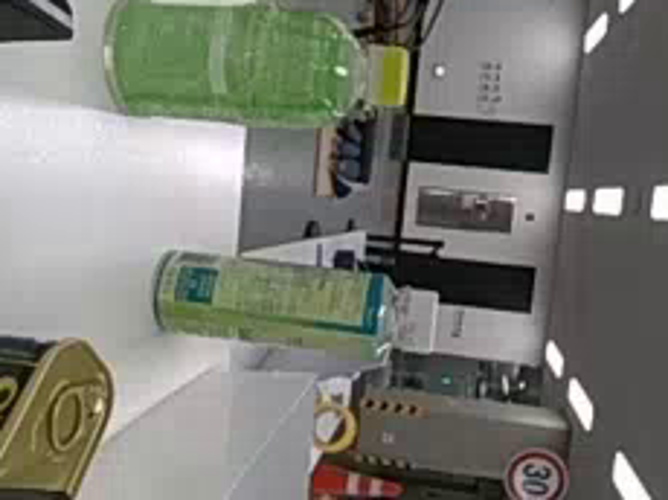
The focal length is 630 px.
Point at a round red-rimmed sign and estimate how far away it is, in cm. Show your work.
Location: (538, 478)
Edges: (506, 478), (567, 478)
Apparent size = 567 − 506 = 61 px
Physical size ≈ 44.4 cm
Distance from the camera = focal length × physical size / apparent size = 630 × 44.4 / 61 = 458.6 cm
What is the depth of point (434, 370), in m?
10.67
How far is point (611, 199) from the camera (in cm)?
726.1
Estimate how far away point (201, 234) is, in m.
0.48
